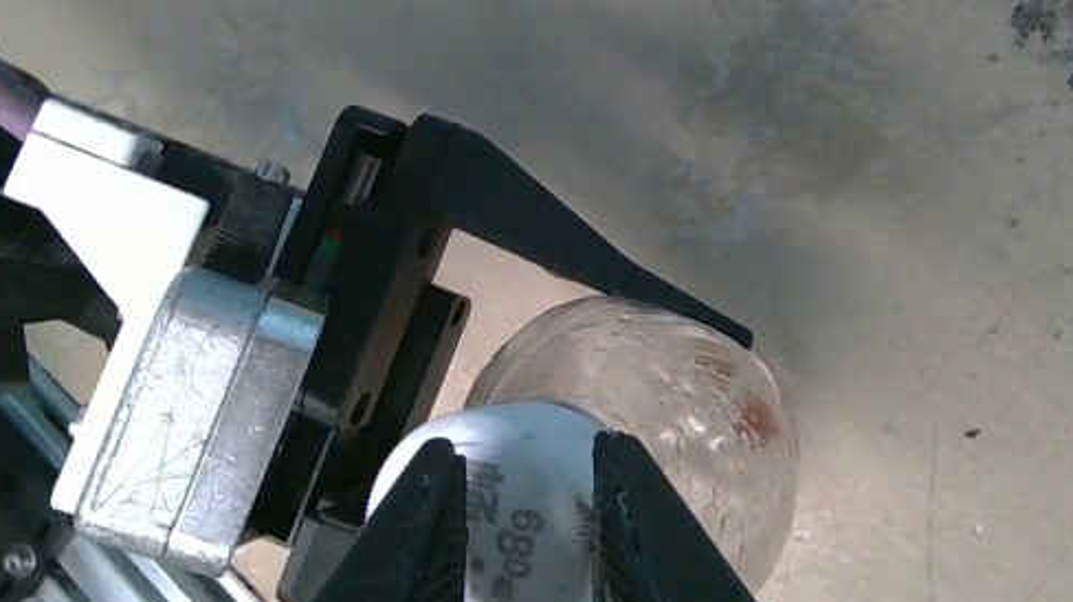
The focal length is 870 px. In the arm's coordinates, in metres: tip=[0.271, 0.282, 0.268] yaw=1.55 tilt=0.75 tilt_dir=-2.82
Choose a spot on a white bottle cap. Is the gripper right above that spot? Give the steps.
White bottle cap: at (515, 545)
Where the gripper would land: (534, 480)
Gap right in the image ≈ -0.002 m
Gap up in the image ≈ -0.006 m
Image right, in the arm's axes = (cos(yaw), sin(yaw)) = (cos(1.55), sin(1.55)) = (0.021, 1.000)
Image up, in the arm's axes = (-sin(yaw), cos(yaw)) = (-1.000, 0.021)
Move = gap right * image right + gap up * image up = -0.002 * (0.021, 1.000) + (-0.006) * (-1.000, 0.021) = (0.006, -0.002) m
Target = tip + move = (0.271, 0.282) + (0.006, -0.002) = (0.277, 0.280) m
Length of the move = sqrt(0.006^2 + (-0.002)^2) = 0.006 m
Lined up (within 0.02 m)? 0.006 < 0.02, so yes
